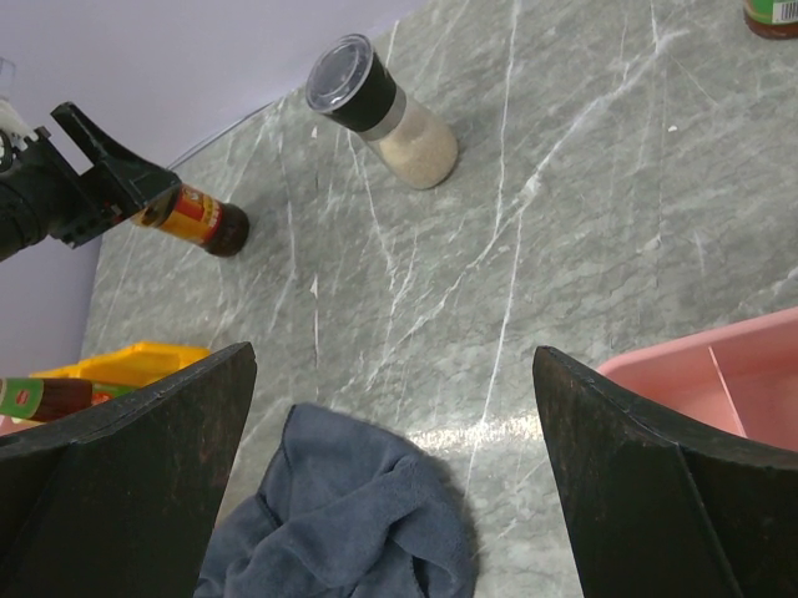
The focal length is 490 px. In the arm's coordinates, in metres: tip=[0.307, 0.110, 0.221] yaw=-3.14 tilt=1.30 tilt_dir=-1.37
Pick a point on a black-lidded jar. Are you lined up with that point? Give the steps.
Black-lidded jar: at (353, 90)
Where the gripper would land if lowered vertically: (596, 422)
Offset right in the image ≈ -0.096 m
Offset up in the image ≈ 0.216 m
Image right, in the arm's axes = (cos(yaw), sin(yaw)) = (cos(-3.14), sin(-3.14)) = (-1.000, -0.002)
Image up, in the arm's axes = (-sin(yaw), cos(yaw)) = (0.002, -1.000)
Move = offset right · image right + offset up · image up = -0.096 · (-1.000, -0.002) + 0.216 · (0.002, -1.000) = (0.096, -0.216) m
Target = tip + move = (0.307, 0.110) + (0.096, -0.216) = (0.403, -0.106) m
Distance to move = √(0.096² + (-0.216)²) = 0.236 m
Lined up (within 0.02 m)? 0.236 ≥ 0.02, so no
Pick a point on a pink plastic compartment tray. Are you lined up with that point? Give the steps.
Pink plastic compartment tray: at (746, 358)
Where the gripper would land if lowered vertically: (596, 422)
Offset right in the image ≈ 0.087 m
Offset up in the image ≈ 0.021 m
Image right, in the arm's axes = (cos(yaw), sin(yaw)) = (cos(-3.14), sin(-3.14)) = (-1.000, -0.002)
Image up, in the arm's axes = (-sin(yaw), cos(yaw)) = (0.002, -1.000)
Move = offset right · image right + offset up · image up = 0.087 · (-1.000, -0.002) + 0.021 · (0.002, -1.000) = (-0.087, -0.021) m
Target = tip + move = (0.307, 0.110) + (-0.087, -0.021) = (0.220, 0.089) m
Distance to move = √((-0.087)² + (-0.021)²) = 0.089 m
Lined up (within 0.02 m)? 0.089 ≥ 0.02, so no
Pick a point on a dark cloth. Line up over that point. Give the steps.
Dark cloth: at (353, 516)
Where the gripper would land if lowered vertically: (596, 422)
Offset right in the image ≈ -0.170 m
Offset up in the image ≈ -0.060 m
Image right, in the arm's axes = (cos(yaw), sin(yaw)) = (cos(-3.14), sin(-3.14)) = (-1.000, -0.002)
Image up, in the arm's axes = (-sin(yaw), cos(yaw)) = (0.002, -1.000)
Move = offset right · image right + offset up · image up = -0.170 · (-1.000, -0.002) + (-0.060) · (0.002, -1.000) = (0.170, 0.060) m
Target = tip + move = (0.307, 0.110) + (0.170, 0.060) = (0.477, 0.170) m
Distance to move = √(0.170² + 0.060²) = 0.180 m
Lined up before the move (within 0.02 m)? 0.180 ≥ 0.02, so no
